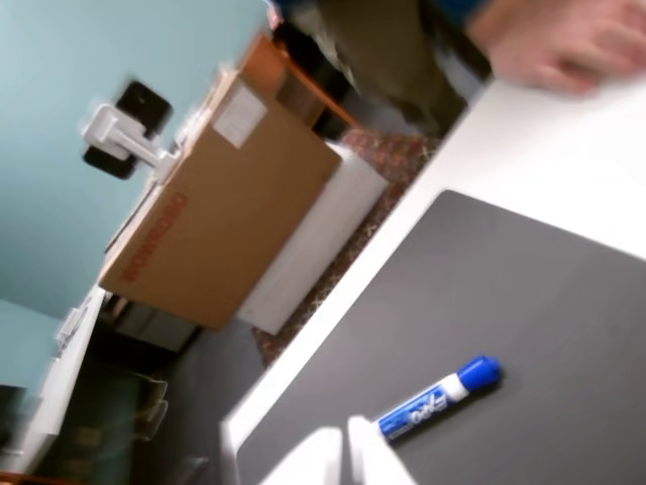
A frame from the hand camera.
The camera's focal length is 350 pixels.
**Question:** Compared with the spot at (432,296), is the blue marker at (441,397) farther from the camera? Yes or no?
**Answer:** no

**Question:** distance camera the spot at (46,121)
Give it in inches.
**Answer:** 87.0 in from the camera.

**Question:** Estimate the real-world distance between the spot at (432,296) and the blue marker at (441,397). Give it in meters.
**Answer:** Roughly 0.090 m.

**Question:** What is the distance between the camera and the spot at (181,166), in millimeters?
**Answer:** 550 mm.

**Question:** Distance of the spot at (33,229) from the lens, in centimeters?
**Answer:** Approximately 239.2 cm.

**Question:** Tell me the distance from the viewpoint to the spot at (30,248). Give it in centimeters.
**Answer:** 242.3 cm, roughly.

